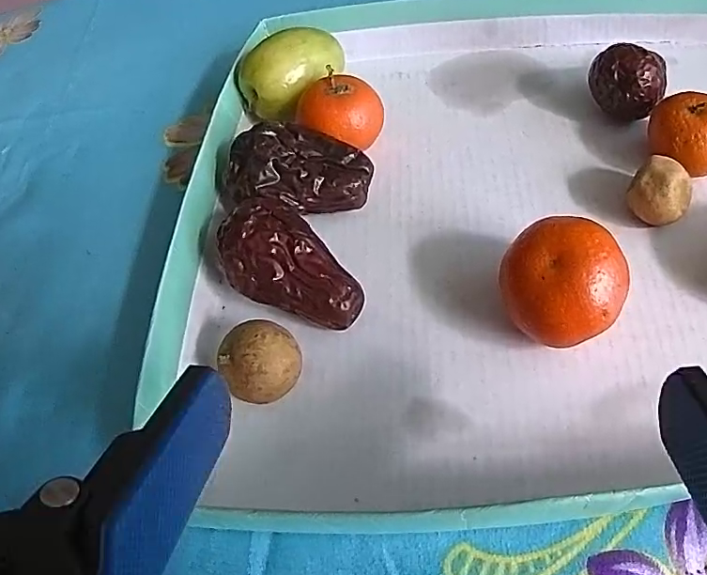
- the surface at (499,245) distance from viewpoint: 199 mm.
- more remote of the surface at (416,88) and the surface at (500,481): The surface at (416,88).
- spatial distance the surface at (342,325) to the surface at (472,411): 49 mm.
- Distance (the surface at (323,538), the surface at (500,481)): 53 mm.
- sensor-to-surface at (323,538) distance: 155 mm.
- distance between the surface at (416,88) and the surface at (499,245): 99 mm.
